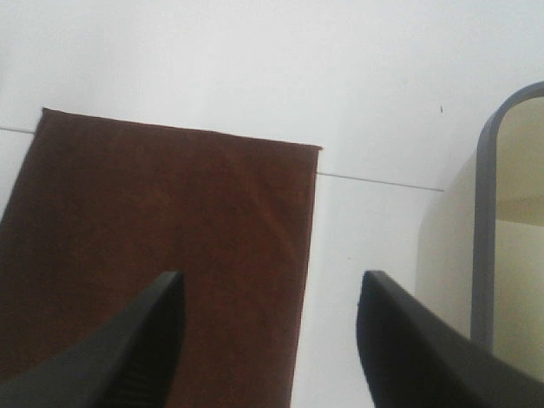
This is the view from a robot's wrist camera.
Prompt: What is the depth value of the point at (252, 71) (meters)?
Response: 0.485 meters.

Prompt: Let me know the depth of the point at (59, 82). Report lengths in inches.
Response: 19.2 inches.

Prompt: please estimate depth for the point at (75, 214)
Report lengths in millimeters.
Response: 447 millimeters.

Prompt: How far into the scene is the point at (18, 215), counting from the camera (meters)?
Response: 0.449 meters.

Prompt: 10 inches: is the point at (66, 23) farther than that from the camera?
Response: Yes.

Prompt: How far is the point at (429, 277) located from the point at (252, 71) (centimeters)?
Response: 28.6 centimeters.

